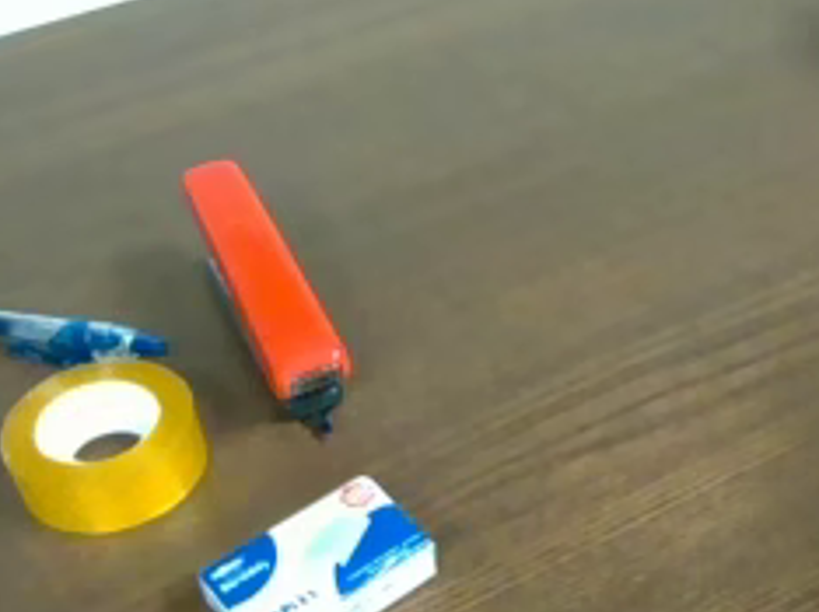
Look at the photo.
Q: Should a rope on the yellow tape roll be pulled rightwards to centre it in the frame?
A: Yes
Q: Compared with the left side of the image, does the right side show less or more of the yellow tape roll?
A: Less
